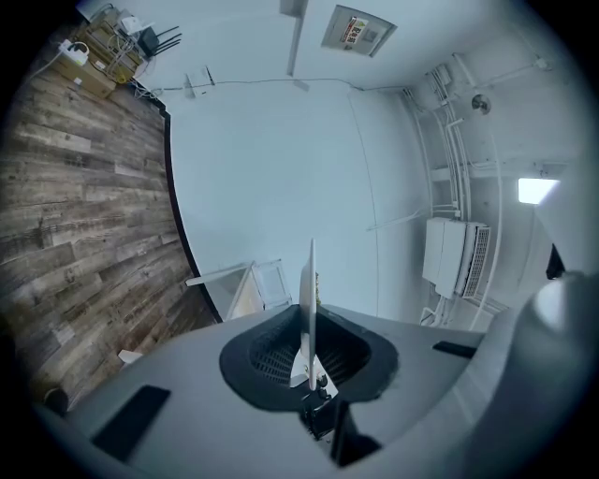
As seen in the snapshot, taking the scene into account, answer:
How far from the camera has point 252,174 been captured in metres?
1.182

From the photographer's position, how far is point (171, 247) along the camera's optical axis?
0.989m

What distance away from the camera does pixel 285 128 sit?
1.147 meters

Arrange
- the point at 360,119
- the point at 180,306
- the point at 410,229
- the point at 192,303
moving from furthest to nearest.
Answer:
the point at 410,229
the point at 360,119
the point at 192,303
the point at 180,306

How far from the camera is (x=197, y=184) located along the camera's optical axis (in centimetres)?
109.2

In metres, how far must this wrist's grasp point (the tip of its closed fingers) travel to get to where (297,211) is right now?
1.263

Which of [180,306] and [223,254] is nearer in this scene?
[180,306]

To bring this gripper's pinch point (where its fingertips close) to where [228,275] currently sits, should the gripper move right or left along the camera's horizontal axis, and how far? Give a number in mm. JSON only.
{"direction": "left", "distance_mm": 687}

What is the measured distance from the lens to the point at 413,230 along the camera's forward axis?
1.678 meters

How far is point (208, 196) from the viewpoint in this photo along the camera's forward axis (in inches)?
44.76

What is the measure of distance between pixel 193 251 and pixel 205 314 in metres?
0.674

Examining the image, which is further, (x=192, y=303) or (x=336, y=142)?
(x=336, y=142)

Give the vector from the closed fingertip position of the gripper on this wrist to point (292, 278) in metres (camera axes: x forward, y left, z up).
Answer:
(1.357, 0.114, -0.382)

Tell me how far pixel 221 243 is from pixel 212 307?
0.735 meters

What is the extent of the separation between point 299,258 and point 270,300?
0.516 meters

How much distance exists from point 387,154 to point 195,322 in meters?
2.699

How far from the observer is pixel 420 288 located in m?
1.992

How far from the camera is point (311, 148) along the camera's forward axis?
1.234 m

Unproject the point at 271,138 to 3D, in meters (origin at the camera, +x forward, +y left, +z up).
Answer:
(1.146, 0.286, 0.929)

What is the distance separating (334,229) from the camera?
1448 millimetres

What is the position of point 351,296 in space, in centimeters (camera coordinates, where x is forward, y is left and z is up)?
(168.2, -63.1, -75.3)

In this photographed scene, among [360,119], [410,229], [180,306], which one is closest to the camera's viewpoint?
[180,306]

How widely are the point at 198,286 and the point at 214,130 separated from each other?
156.7cm

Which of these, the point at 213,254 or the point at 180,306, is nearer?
the point at 180,306

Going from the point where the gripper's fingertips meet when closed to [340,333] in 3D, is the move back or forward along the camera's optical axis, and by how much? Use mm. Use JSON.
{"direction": "back", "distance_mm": 42}

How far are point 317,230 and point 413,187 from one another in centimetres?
146.2

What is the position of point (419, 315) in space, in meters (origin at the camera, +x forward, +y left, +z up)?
(2.168, -2.407, -1.606)
